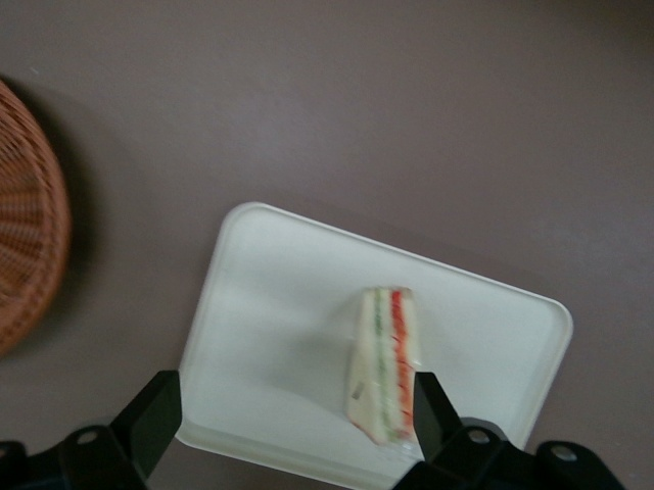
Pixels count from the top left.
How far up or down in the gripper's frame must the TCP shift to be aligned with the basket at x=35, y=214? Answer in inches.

Up: 2.0 in.

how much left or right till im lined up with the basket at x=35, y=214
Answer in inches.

Left: 10.3 in.

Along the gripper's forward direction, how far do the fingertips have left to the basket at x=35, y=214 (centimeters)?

~21.6 cm.

